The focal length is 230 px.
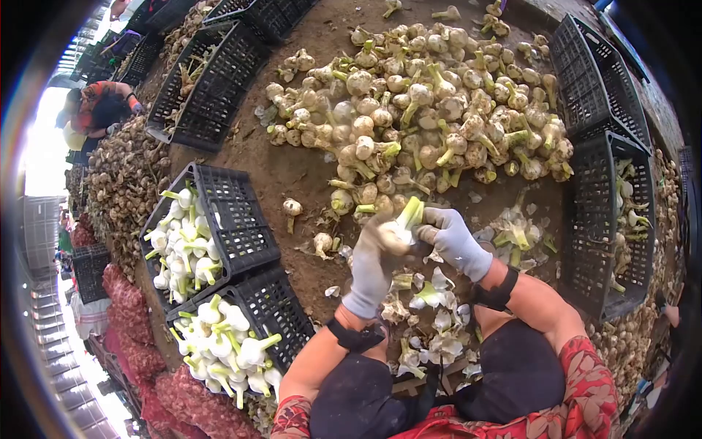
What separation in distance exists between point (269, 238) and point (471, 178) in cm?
56.9

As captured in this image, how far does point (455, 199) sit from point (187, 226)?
0.677 m

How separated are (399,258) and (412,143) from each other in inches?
11.01

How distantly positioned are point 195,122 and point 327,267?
0.614 meters

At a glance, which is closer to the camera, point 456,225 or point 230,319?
point 456,225

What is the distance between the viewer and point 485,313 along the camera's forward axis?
410 millimetres

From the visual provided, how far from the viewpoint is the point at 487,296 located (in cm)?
32.5

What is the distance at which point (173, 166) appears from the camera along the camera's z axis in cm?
71.3

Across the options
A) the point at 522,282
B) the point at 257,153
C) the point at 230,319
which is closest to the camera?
the point at 522,282

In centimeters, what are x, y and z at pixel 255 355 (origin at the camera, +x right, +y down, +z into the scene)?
(-21.9, 25.6, 38.7)

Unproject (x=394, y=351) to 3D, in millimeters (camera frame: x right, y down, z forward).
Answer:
(103, 349, 596)

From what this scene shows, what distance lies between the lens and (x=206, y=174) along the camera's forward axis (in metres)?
0.460

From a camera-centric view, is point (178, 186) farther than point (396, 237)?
Yes

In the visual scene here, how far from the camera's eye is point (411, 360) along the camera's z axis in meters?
0.570

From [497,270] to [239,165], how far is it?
0.739 meters

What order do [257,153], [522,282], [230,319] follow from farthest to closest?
[257,153] > [230,319] > [522,282]

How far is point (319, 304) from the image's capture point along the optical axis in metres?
0.628

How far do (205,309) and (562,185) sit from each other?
3.206 ft

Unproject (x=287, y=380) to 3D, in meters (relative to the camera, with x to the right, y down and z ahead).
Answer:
(-0.119, 0.242, 0.301)

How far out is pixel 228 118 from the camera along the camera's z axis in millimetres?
610

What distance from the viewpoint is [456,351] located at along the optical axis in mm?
519

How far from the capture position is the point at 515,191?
1.615ft

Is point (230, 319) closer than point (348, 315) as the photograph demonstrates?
No
